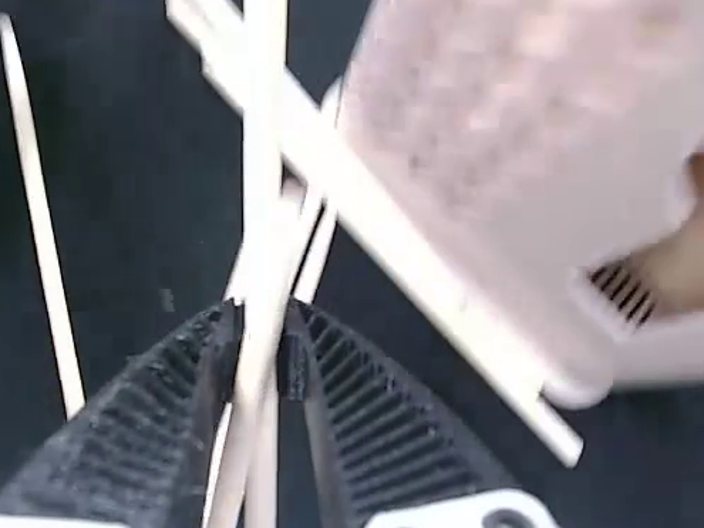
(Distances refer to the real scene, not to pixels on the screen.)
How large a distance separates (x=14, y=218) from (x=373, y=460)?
0.162 meters

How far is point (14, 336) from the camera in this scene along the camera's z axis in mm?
194

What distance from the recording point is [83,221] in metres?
0.206

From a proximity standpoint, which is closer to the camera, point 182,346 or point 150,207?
point 182,346

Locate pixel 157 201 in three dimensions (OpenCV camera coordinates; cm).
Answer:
(-6.5, -2.1, 21.2)

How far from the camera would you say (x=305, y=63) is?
0.767 ft

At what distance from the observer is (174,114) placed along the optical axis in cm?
22.0

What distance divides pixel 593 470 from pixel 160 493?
18.0 cm

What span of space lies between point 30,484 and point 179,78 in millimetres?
171

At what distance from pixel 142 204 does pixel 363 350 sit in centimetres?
12.6

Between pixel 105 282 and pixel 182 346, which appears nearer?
pixel 182 346

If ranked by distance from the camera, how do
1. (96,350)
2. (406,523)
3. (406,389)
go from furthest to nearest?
1. (96,350)
2. (406,389)
3. (406,523)

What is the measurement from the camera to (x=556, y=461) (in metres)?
0.222

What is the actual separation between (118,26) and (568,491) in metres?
0.220

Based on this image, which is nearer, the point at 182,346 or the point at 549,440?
the point at 182,346

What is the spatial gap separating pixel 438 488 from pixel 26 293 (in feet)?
0.522

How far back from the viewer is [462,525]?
0.078 meters

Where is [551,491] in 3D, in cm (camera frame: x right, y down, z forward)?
(6.4, 7.4, 22.0)

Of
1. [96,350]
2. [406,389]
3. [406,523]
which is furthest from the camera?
[96,350]

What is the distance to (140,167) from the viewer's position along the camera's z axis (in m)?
0.213

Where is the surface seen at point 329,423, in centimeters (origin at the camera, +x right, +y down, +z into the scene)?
(-0.4, 2.4, 10.0)

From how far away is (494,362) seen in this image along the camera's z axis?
22.4 cm

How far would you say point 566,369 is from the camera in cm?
22.8
